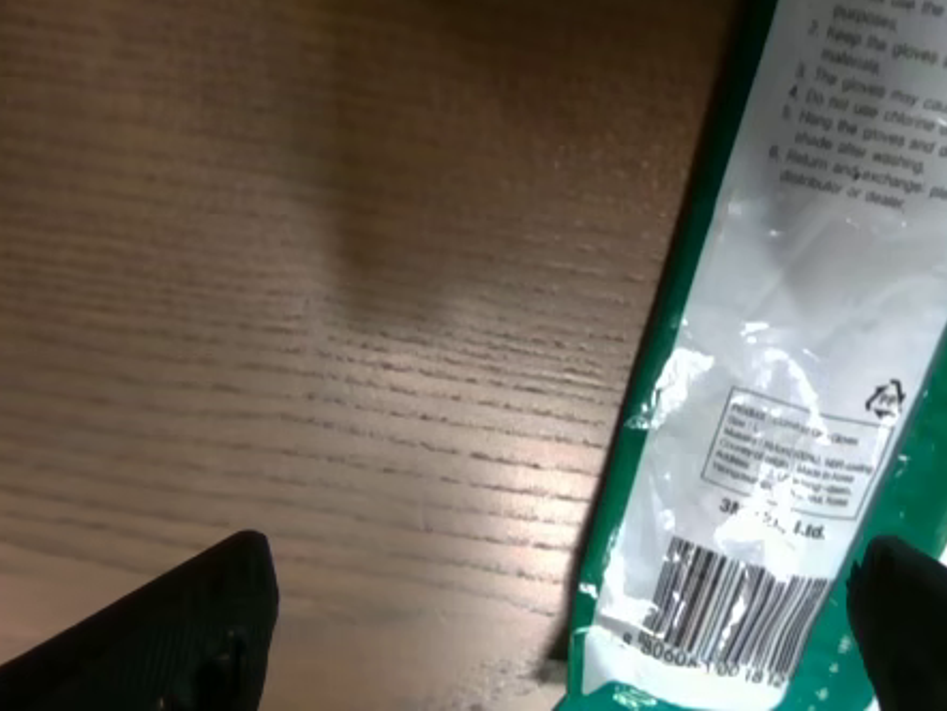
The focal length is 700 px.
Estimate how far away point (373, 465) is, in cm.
15.5
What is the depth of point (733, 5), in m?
0.124
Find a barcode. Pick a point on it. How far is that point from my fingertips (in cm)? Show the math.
Where the fingertips would meet: pixel (552, 573), depth: about 9.5 cm
Barcode: pixel (733, 615), depth: about 15.8 cm
Ahead = object depth - fingertip depth = 15.8 - 9.5 = 6.3 cm
Right of the fingertips: about 4.1 cm
Down from the fingertips: about 3.2 cm
Straight-line distance = sqrt(ahead^2 + right^2 + down^2) = sqrt(6.3^2 + 4.1^2 + 3.2^2) = 8.2 cm
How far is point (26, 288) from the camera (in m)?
0.139
